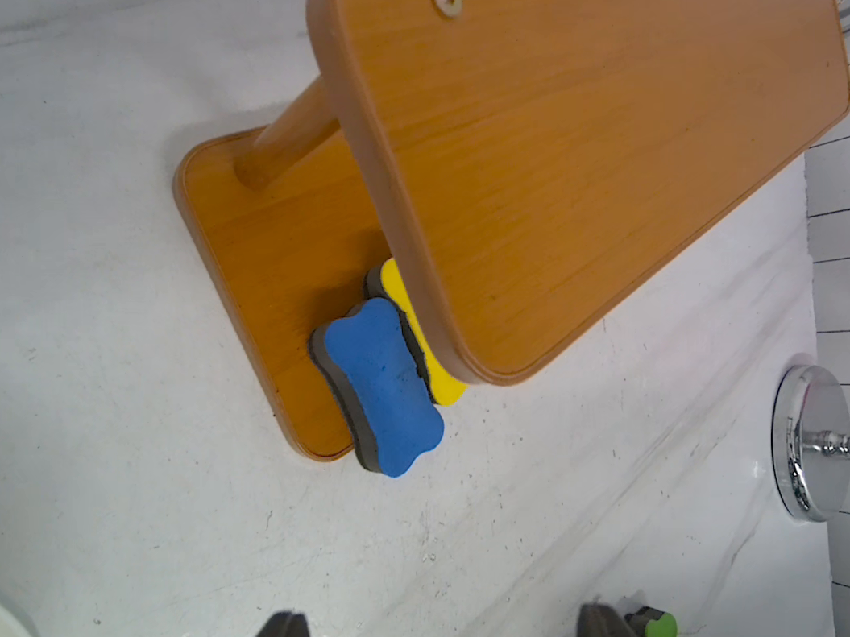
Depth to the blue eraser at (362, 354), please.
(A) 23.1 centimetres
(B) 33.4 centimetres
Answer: A
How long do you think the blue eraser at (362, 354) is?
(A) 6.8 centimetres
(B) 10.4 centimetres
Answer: A
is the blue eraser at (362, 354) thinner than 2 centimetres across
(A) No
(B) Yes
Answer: A
